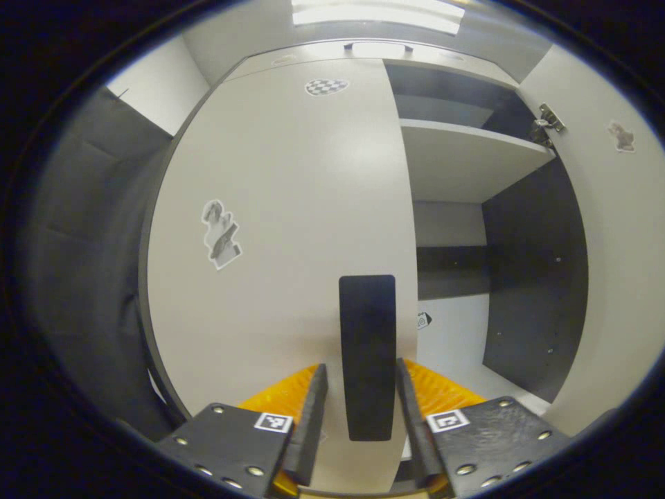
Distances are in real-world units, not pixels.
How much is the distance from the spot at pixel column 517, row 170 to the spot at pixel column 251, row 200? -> 408 mm
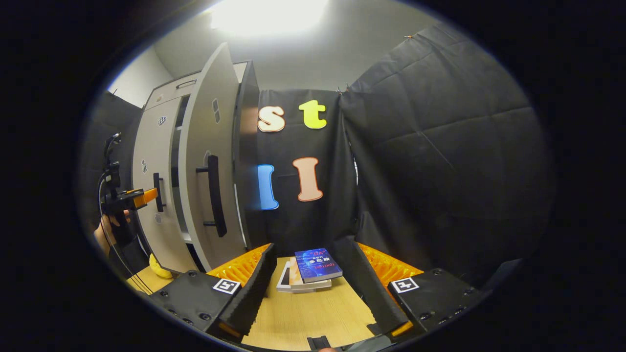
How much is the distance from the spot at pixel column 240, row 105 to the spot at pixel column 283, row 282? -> 828 mm
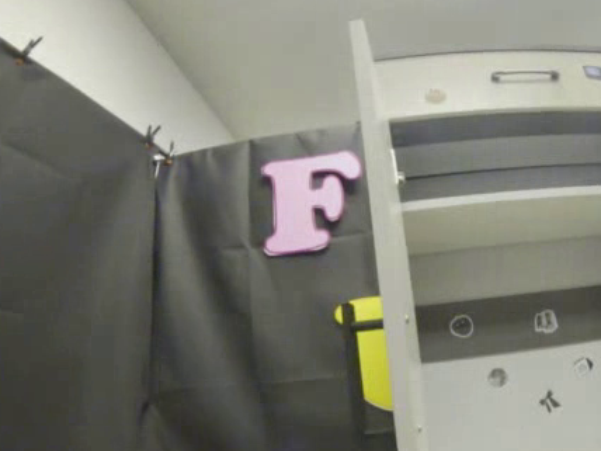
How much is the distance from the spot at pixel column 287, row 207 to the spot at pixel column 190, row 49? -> 1906 mm
